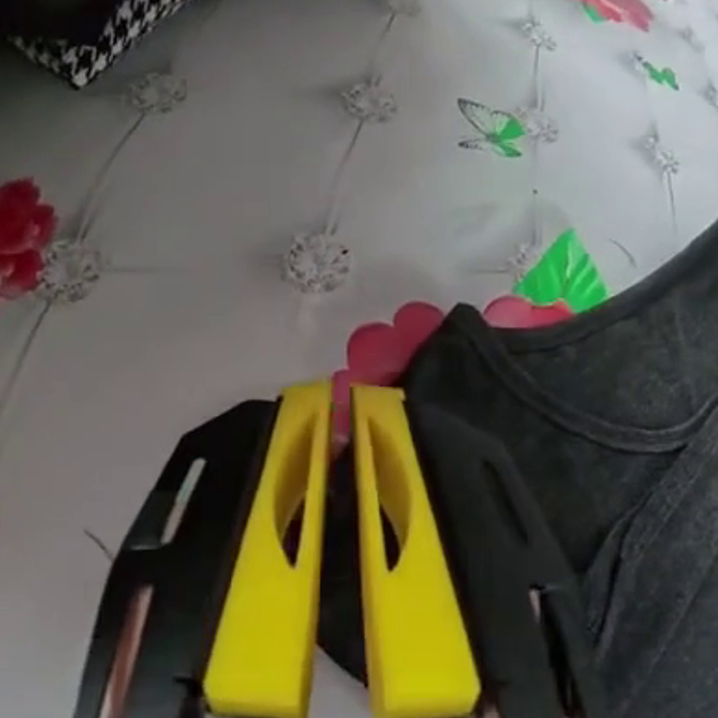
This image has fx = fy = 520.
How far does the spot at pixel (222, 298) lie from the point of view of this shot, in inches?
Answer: 9.4in
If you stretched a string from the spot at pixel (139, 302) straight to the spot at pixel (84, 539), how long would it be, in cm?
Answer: 10.8cm
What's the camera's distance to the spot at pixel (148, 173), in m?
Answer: 0.251m
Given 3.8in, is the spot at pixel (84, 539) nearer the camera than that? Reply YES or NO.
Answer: NO
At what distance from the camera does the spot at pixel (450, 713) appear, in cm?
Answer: 5.8cm
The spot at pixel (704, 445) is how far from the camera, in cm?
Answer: 26.6cm
